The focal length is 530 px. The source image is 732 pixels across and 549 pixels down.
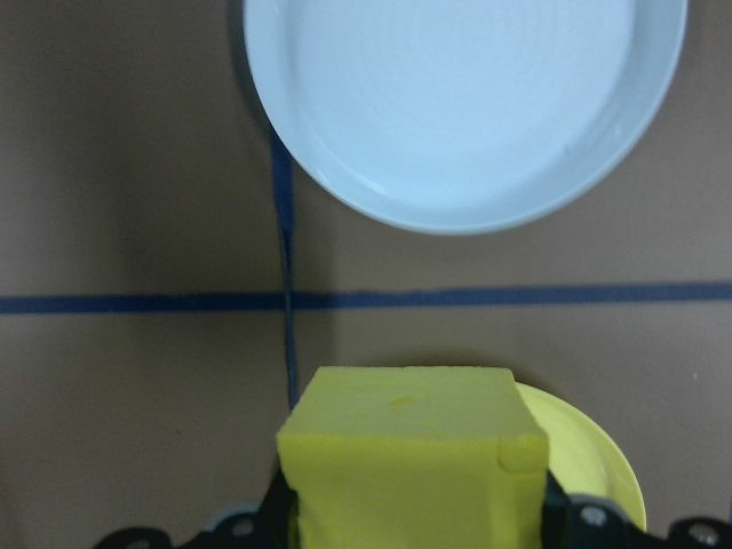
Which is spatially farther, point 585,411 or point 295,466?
point 585,411

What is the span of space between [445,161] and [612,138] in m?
0.079

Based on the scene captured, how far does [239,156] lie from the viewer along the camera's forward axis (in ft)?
0.876

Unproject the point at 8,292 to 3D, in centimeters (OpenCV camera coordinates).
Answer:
(-19.7, 1.0, 28.7)

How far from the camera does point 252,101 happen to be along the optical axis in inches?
10.33

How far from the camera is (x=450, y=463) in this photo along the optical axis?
0.386 feet

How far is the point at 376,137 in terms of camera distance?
0.854ft

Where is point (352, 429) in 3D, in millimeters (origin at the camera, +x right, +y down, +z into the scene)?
(-4, 36, 123)

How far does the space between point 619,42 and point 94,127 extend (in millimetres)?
258

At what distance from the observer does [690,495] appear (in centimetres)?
30.1

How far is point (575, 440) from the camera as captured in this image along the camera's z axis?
0.294 m

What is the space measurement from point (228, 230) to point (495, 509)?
7.92 inches

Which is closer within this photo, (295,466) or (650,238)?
(295,466)

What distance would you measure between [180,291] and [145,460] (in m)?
0.106

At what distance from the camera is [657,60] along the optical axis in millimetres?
241

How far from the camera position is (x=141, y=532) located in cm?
10.5

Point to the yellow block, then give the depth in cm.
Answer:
[411, 452], 11.8 cm
